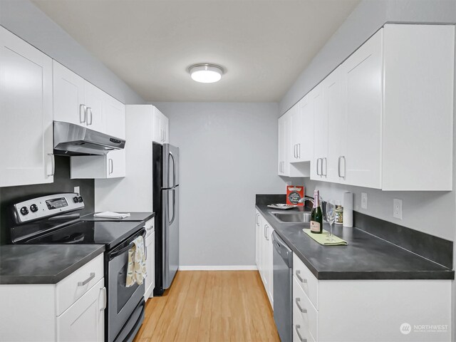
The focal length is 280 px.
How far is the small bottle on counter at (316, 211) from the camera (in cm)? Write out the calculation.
Edge pixels: (316, 189), (316, 233)
Physical span ~ 32.9 cm
Span in pixels = 233 - 189 = 44 px
Distance = focal length * physical span / span in pixels = 280 * 32.9 / 44 = 209.4 cm
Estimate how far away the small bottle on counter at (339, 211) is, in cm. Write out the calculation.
Edge pixels: (339, 201), (338, 224)
Physical span ~ 20.7 cm
Span in pixels = sqrt((339 - 338)**2 + (224 - 201)**2) = 23 px
Distance = focal length * physical span / span in pixels = 280 * 20.7 / 23 = 252.0 cm
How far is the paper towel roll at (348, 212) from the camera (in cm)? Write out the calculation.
Edge pixels: (348, 191), (347, 227)
Physical span ~ 30.1 cm
Span in pixels = sqrt((348 - 347)**2 + (227 - 191)**2) = 36 px
Distance = focal length * physical span / span in pixels = 280 * 30.1 / 36 = 234.1 cm
